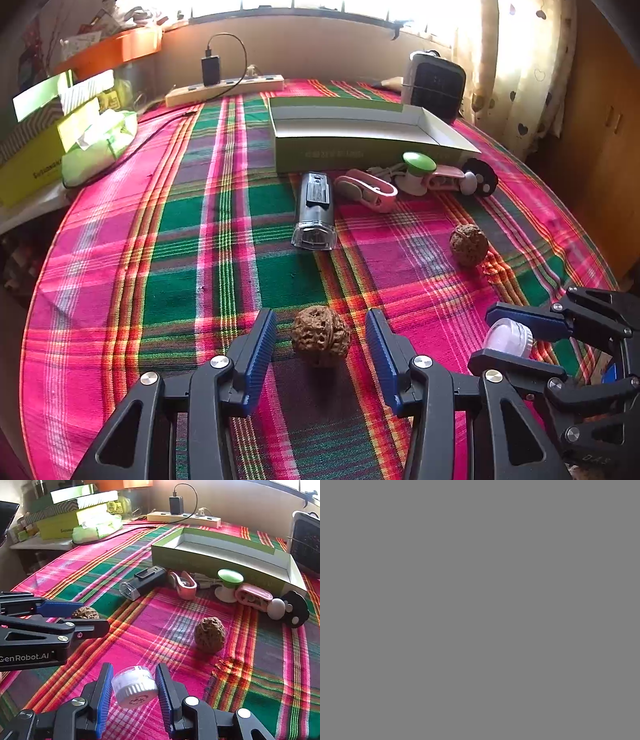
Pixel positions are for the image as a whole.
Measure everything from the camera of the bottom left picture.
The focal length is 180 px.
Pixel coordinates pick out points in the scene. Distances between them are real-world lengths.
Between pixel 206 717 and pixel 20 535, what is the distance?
1100mm

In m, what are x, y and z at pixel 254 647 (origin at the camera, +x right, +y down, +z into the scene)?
(0.097, 0.035, 0.158)

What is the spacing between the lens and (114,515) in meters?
0.487

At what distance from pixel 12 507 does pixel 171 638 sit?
0.168 m

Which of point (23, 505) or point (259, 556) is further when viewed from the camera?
point (23, 505)

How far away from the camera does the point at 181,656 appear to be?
0.152 meters

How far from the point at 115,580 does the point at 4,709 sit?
0.742ft

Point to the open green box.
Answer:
(223,557)

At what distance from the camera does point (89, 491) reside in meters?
0.533

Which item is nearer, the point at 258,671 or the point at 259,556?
the point at 258,671

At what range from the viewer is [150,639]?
6.62 inches

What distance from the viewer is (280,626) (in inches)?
7.03

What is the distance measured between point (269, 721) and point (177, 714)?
3.79 inches

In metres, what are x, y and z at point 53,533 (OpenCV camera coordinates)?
(-0.391, -0.304, 0.541)

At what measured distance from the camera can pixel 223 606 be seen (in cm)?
20.5

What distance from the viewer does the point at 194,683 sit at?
0.131m

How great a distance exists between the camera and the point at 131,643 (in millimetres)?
164

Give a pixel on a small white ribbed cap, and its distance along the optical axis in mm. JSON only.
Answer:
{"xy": [134, 685], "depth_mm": 93}
